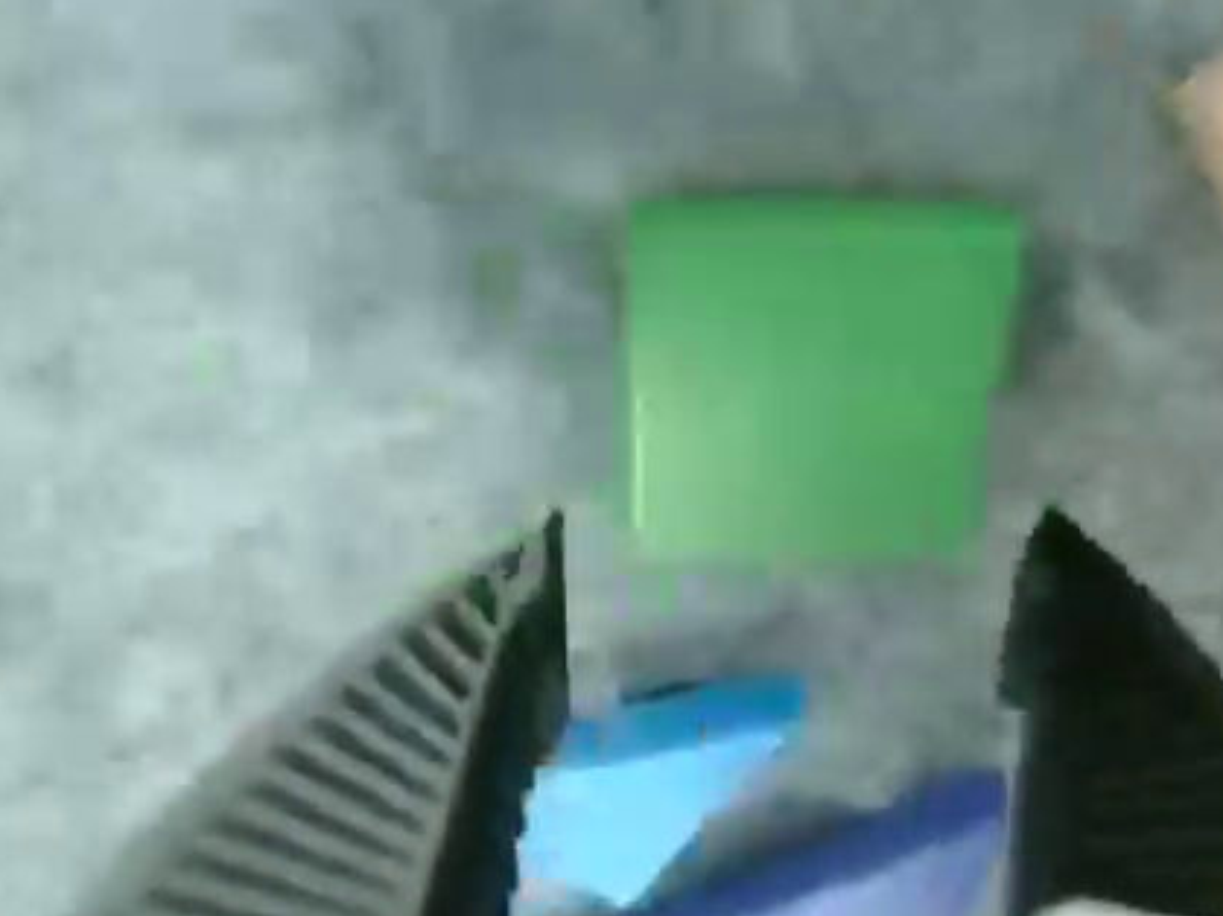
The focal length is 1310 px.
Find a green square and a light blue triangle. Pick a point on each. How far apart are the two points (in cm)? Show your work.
Green square: at (821, 374), depth: about 12.4 cm
Light blue triangle: at (652, 783), depth: about 14.3 cm
Difference in the image plane: about 4.7 cm
Depth difference = 14.3 - 12.4 = 1.9 cm
Total distance = sqrt(difference in the image plane^2 + depth difference^2) = sqrt(4.7^2 + 1.9^2) = 5.1 cm
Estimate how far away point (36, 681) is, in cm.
14.7
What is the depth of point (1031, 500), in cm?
13.6
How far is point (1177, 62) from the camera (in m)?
0.120
